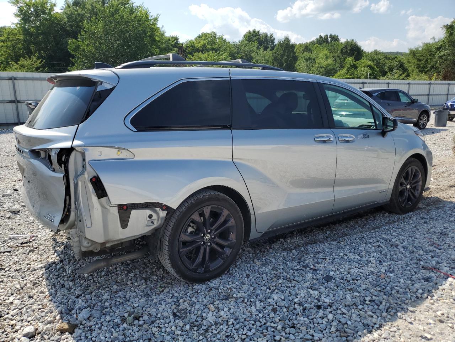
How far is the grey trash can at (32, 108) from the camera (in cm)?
423.2
